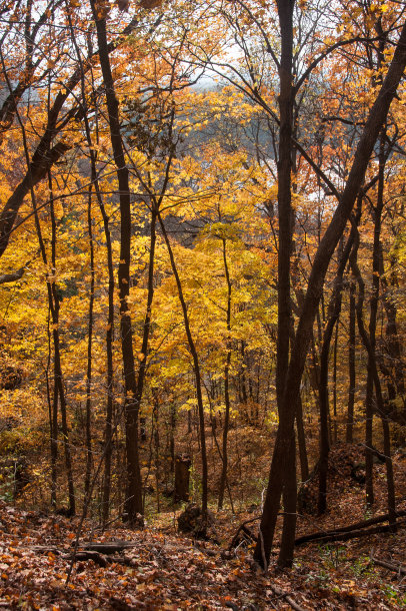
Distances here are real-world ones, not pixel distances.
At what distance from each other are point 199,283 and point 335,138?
5662mm

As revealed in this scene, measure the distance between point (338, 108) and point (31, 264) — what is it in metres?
8.50

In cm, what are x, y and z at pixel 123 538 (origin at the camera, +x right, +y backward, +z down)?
(-103, -529, 303)

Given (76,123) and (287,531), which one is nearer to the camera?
(287,531)

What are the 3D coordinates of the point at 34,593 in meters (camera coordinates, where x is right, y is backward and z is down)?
(-1.26, -3.06, 2.17)

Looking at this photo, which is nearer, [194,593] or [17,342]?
[194,593]

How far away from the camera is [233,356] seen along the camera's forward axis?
1235 cm

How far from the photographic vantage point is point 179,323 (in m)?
9.95

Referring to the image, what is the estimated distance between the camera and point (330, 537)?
7.44 meters

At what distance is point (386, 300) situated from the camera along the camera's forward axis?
32.4 ft

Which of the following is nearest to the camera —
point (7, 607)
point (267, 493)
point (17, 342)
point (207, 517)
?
point (7, 607)

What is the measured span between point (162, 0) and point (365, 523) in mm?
9613

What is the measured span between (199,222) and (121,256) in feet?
35.1

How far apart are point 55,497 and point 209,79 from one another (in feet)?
34.9

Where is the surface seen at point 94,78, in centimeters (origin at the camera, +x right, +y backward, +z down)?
(-215, -809, -451)

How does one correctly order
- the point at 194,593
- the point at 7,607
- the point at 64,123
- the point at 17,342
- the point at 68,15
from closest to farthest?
1. the point at 7,607
2. the point at 194,593
3. the point at 68,15
4. the point at 64,123
5. the point at 17,342

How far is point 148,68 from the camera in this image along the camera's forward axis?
28.3ft

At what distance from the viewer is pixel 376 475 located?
11.6 meters

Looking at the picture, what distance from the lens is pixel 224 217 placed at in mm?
12406

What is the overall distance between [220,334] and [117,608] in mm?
8555

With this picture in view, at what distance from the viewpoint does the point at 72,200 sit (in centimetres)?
860

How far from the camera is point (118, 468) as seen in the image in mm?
11523

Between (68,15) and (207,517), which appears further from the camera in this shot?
(207,517)
